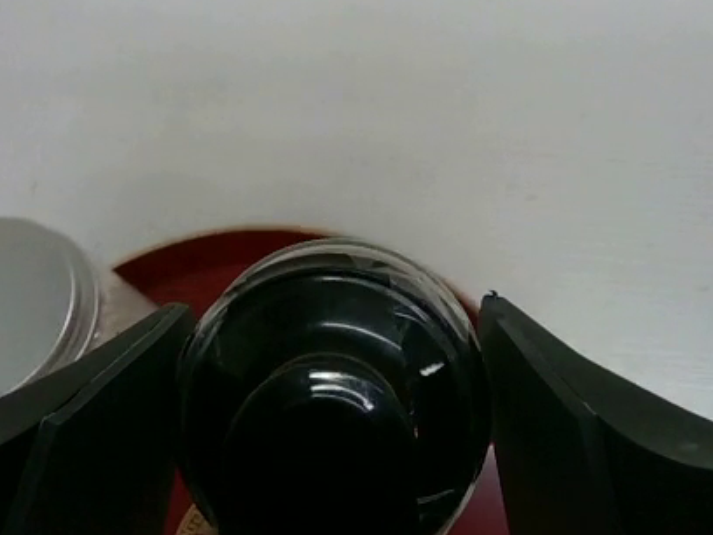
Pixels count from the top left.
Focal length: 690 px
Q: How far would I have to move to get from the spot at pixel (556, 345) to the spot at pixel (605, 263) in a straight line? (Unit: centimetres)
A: 25.2 cm
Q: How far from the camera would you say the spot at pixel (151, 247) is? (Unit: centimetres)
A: 34.6 cm
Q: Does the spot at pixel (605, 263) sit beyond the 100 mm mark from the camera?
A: yes
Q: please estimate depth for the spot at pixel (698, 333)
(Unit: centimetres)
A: 33.0 cm
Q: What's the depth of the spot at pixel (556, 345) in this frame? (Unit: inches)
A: 4.4 in
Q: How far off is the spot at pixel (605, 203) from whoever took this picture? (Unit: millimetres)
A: 357 mm
